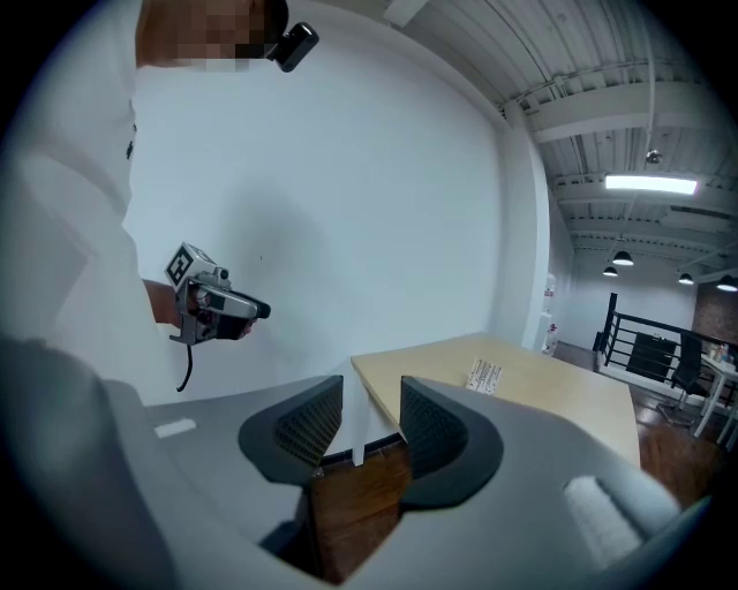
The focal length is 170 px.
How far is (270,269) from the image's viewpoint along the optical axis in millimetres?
540

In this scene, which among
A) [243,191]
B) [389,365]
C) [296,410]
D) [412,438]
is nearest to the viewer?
[296,410]

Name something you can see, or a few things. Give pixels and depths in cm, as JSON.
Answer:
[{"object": "holder", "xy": [484, 376], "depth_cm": 43.4}]

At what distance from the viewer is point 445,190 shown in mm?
815

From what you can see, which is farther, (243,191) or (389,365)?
(389,365)

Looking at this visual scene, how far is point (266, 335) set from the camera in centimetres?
55.9

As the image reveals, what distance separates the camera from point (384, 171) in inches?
25.97

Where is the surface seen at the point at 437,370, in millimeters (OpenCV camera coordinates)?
(268, 310, 636)

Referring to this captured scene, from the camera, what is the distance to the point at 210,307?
0.691ft

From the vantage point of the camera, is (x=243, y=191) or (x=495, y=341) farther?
(x=495, y=341)

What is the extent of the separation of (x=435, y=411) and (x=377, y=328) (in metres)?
0.68

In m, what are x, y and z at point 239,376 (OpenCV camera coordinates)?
(-0.491, 0.313, 0.525)

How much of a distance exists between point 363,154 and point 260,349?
2.841 feet

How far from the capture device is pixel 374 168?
0.64m

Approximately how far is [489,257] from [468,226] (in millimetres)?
315

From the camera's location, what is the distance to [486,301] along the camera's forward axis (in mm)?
1104

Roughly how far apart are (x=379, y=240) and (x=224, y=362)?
0.76m

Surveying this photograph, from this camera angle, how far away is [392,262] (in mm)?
733
